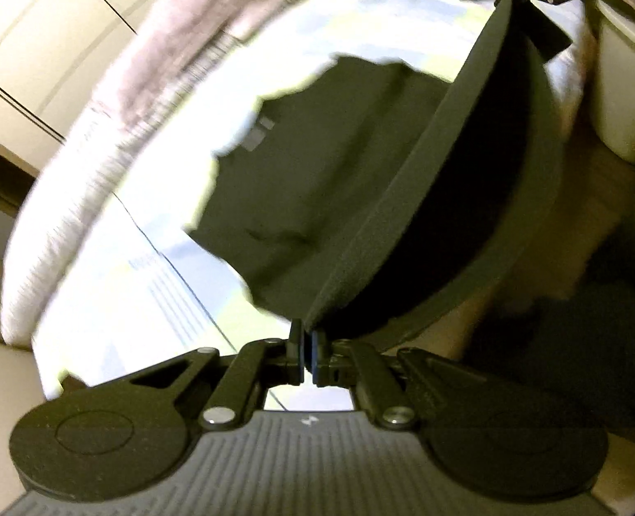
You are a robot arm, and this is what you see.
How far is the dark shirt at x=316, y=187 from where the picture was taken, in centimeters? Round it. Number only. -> 43
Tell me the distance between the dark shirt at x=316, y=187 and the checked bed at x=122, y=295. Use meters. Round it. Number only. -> 0.47
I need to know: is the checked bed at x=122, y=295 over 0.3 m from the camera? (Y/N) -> Y
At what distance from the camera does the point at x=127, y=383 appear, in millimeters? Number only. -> 65
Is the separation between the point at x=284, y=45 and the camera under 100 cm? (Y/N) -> Y
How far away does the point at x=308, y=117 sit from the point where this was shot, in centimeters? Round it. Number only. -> 51
